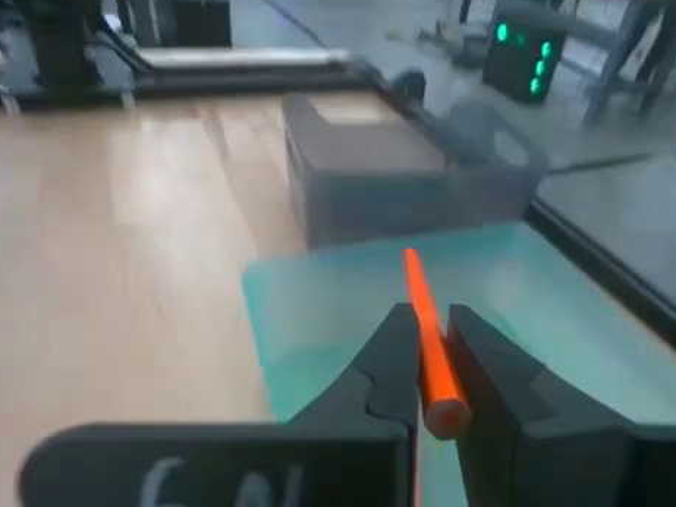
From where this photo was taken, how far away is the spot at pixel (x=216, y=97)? ~60.4 centimeters
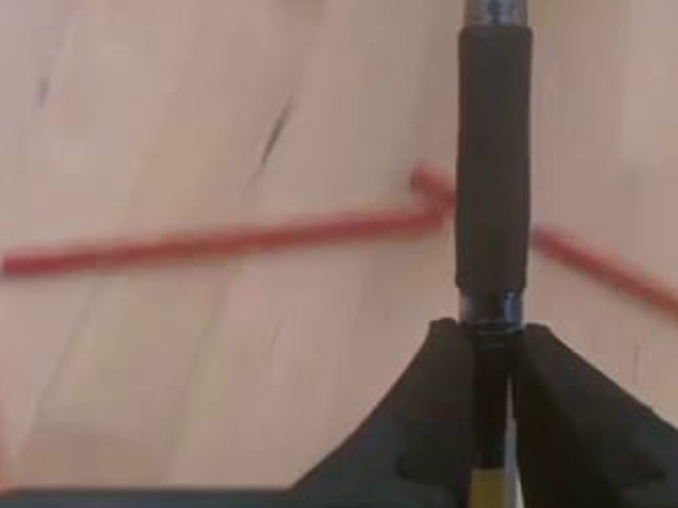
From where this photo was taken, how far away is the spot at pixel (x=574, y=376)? ~8.3 centimeters
